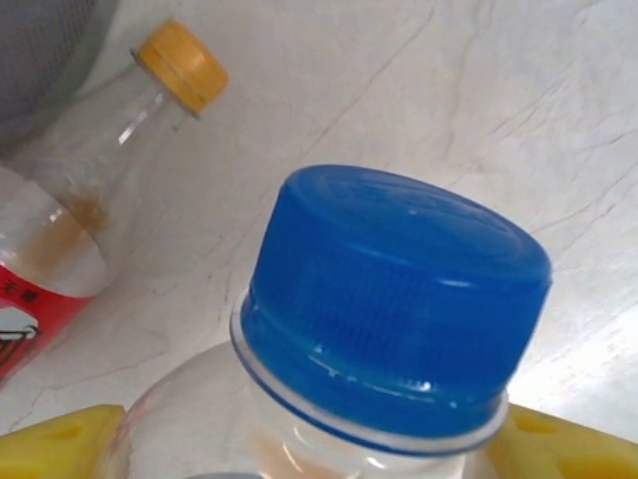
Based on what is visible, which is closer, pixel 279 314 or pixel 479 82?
pixel 279 314

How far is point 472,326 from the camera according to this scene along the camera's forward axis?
2.79 inches

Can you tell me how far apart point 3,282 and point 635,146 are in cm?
22.7

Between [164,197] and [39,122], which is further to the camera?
[164,197]

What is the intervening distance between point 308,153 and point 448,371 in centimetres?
15.6

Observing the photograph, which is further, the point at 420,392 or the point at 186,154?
the point at 186,154

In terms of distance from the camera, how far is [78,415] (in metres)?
0.08

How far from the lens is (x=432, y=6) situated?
0.691 ft

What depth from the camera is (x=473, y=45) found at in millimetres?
211

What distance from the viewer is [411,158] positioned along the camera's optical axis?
215 millimetres

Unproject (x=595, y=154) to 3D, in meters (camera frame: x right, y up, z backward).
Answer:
(0.104, 0.032, -0.210)

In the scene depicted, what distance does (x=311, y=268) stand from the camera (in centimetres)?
7.2

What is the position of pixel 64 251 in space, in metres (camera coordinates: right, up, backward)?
(-0.088, -0.004, -0.184)

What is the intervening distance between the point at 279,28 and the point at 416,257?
17.2 cm

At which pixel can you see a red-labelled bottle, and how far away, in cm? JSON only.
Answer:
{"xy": [6, 270], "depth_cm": 16.4}

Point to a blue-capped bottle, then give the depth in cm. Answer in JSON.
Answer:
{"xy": [393, 296], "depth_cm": 6.9}

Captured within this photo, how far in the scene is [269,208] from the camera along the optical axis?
221mm

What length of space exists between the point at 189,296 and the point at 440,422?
0.17 meters

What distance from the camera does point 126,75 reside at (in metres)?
0.18
